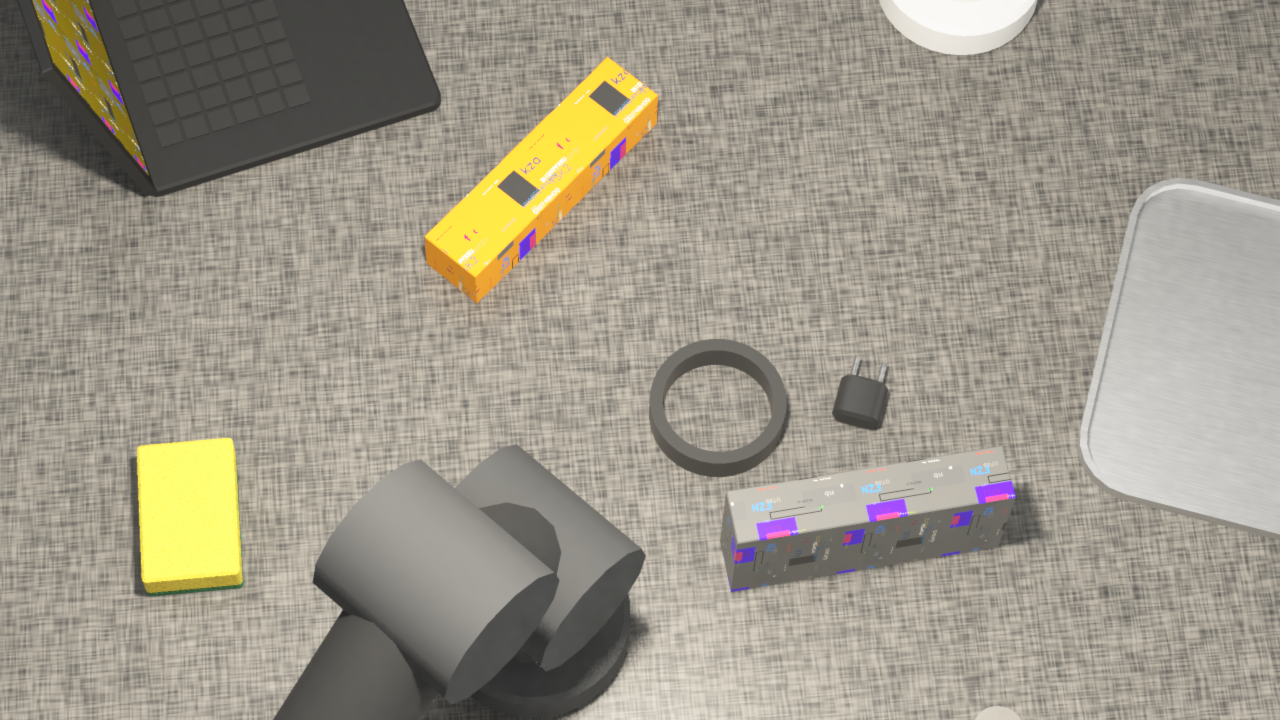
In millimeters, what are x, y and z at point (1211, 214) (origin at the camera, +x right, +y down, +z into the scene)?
(408, -104, 2110)

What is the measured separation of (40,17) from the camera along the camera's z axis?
6.360 feet

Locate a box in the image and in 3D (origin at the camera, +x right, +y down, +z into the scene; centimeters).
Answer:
(865, 518), at (14.6, 10.3, 191.3)

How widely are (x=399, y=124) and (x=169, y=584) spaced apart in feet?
1.275

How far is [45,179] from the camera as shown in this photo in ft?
6.911

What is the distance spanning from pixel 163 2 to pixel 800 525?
24.91 inches

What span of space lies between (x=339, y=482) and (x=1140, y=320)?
22.44 inches

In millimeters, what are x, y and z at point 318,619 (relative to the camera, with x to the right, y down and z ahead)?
(-214, 173, 1970)

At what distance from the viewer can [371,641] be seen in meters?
1.699

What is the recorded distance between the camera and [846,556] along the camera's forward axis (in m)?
1.963

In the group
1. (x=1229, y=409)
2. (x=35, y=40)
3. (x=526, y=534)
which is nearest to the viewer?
(x=526, y=534)

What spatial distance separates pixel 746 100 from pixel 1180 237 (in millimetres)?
326

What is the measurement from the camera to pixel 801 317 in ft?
6.799

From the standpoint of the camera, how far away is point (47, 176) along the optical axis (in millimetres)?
2108

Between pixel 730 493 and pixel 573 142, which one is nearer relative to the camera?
pixel 730 493

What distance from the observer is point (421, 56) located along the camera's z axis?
2142 mm

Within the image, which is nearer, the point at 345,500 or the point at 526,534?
the point at 526,534

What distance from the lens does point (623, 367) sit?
2.053 metres
